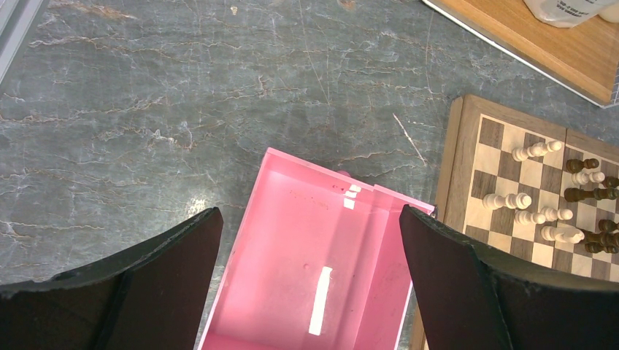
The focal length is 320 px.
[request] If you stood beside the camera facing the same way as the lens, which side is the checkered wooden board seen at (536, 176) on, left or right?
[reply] right
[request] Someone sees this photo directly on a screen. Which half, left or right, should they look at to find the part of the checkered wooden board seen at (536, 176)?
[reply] right
